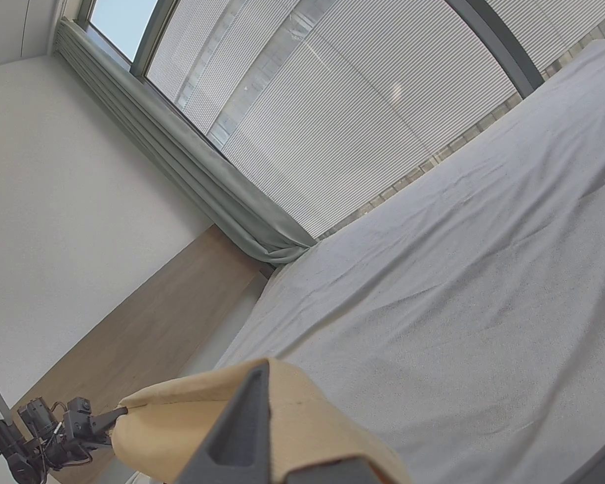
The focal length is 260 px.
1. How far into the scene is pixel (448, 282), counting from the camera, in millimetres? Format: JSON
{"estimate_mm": 470}
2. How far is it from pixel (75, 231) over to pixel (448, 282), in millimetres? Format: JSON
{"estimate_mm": 1458}
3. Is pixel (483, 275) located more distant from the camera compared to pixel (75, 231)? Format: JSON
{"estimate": false}
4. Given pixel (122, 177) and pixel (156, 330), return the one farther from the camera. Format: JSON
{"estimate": "pixel (122, 177)"}
